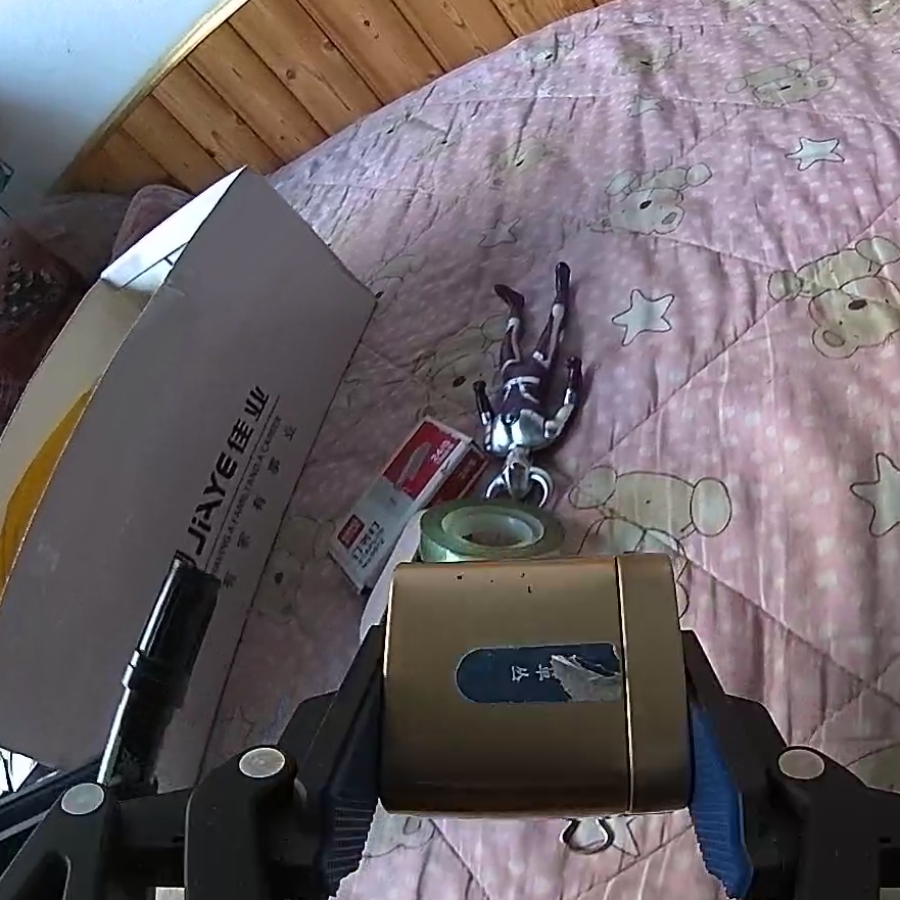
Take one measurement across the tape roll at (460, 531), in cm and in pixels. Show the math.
Actual size ≈ 4.7 cm
Edge pixels: (421, 532), (563, 527)
Apparent size = √((563 - 421)² + (532 - 527)²) = 142 px
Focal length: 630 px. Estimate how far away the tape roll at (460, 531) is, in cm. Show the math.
Depth = focal length × actual size / apparent size = 630 × 4.7 / 142 = 20.9 cm
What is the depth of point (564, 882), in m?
0.16
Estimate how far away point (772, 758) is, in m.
0.08
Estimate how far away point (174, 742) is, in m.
0.24
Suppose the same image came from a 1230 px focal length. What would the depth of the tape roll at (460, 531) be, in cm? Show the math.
Depth = focal length × actual size / apparent size = 1230 × 4.7 / 142 = 40.7 cm
